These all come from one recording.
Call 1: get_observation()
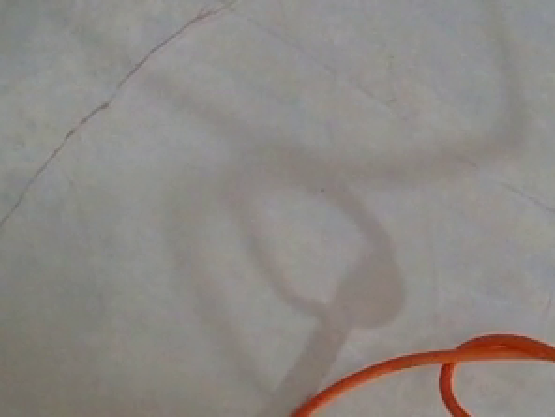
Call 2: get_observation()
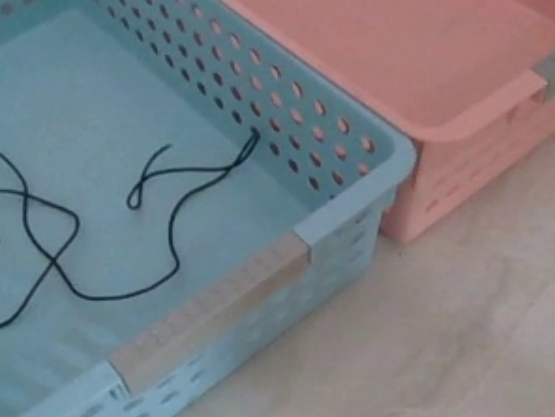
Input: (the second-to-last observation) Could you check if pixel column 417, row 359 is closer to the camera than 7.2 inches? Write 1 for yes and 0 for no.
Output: 1
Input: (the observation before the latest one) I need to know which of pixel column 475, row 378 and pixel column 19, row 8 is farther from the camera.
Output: Farther: pixel column 475, row 378
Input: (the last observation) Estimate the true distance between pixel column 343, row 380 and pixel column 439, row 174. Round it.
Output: Just about 4 inches.
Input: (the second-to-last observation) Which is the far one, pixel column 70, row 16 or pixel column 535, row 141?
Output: Pixel column 535, row 141 is the farther one.
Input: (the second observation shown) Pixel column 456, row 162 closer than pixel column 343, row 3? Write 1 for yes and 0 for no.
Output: 1
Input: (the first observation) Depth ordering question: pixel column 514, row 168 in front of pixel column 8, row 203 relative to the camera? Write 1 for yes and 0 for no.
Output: 0
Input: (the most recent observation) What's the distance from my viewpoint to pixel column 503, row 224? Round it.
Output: Depth: 14 inches.
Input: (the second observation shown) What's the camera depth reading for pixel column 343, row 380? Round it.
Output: Roughly 12 inches.
